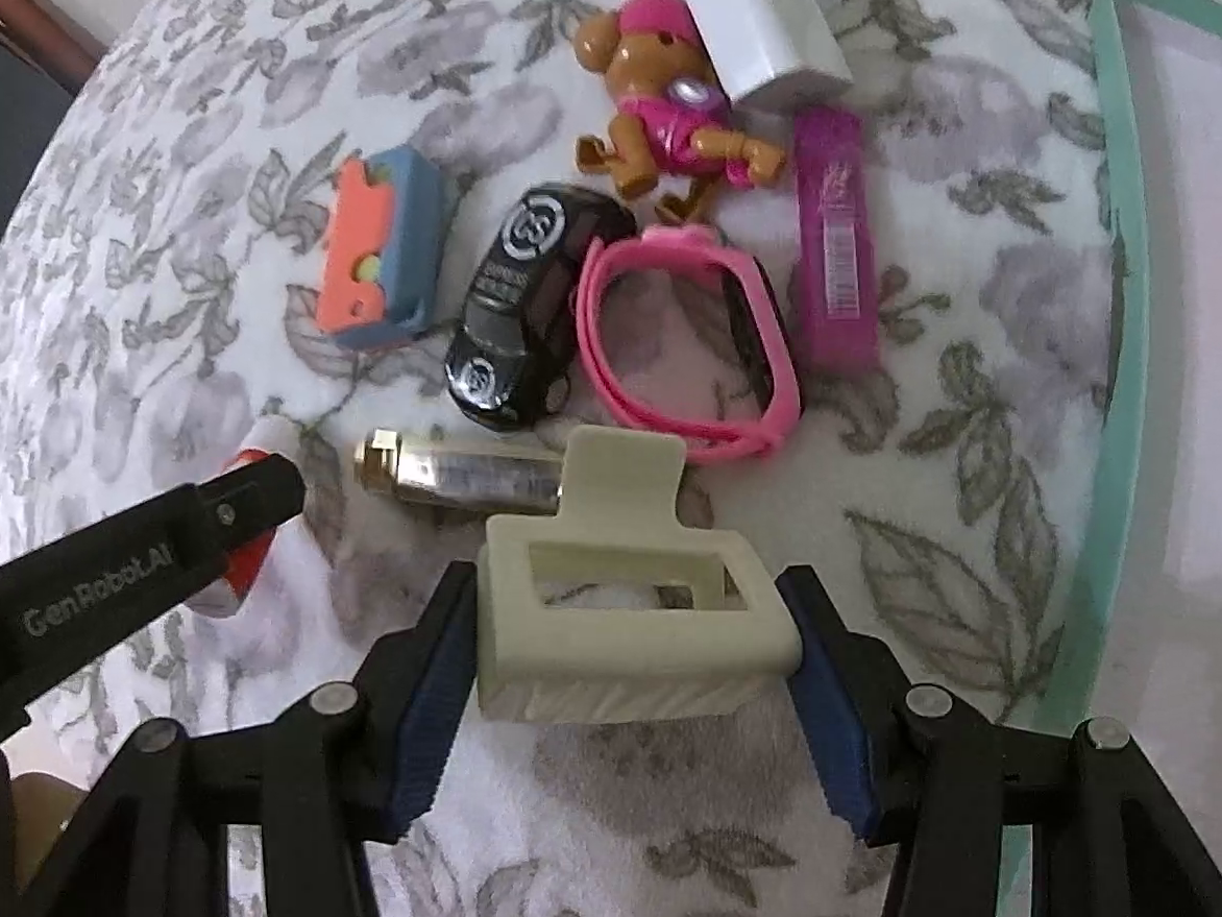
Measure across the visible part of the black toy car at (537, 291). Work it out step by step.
Actual size ≈ 7.0 cm
Endpoints: (481, 423), (582, 187)
Size in pixels = sqrt((582 - 481)^2 + (423 - 187)^2) = 257 px
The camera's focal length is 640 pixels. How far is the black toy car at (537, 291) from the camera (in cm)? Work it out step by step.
Distance = focal length * actual size / size in pixels = 640 * 7.0 / 257 = 17.4 cm
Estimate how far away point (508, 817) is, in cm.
15.0
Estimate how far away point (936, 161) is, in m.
0.166
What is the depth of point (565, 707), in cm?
9.5
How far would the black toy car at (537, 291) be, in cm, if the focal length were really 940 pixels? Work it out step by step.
Distance = focal length * actual size / size in pixels = 940 * 7.0 / 257 = 25.6 cm
